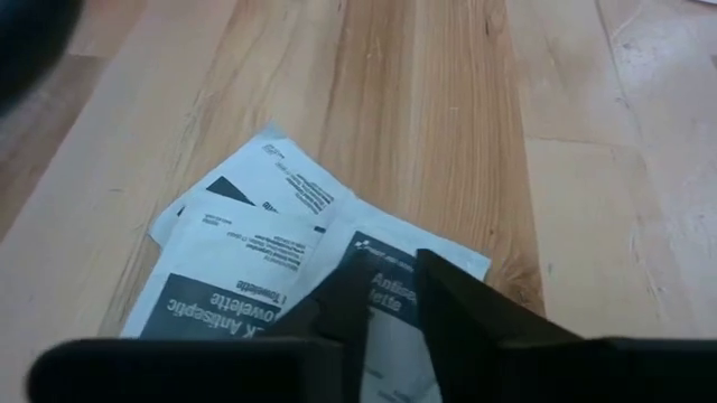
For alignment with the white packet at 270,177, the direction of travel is left.
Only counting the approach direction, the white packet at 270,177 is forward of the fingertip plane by 2.7 cm.
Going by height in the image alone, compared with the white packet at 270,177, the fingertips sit lower.
